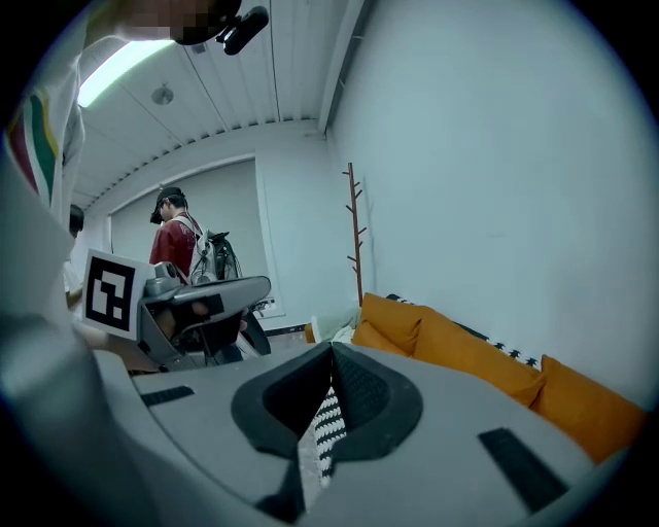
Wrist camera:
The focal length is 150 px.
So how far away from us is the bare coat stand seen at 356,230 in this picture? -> 4.0 feet.
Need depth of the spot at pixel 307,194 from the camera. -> 6.2 feet.
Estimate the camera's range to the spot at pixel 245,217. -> 6.3 feet.
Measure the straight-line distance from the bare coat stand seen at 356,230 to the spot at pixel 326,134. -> 5.6 feet.
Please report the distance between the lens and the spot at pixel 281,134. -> 5.7 feet.
